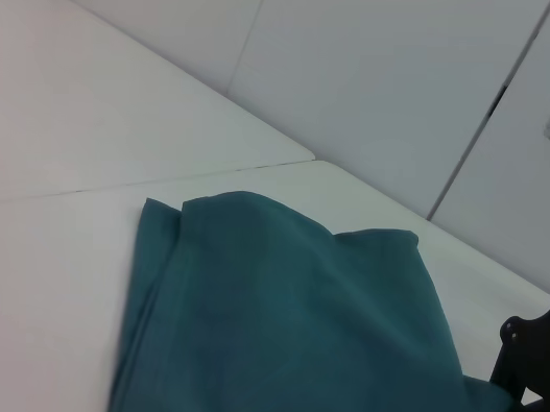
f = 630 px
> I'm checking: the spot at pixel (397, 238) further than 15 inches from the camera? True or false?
True
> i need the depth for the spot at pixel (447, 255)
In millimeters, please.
772 millimeters
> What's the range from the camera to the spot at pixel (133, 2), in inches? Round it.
43 inches
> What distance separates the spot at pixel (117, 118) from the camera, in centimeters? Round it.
74 centimeters
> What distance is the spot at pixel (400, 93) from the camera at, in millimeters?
865 millimeters
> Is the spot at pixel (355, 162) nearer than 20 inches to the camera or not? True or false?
False
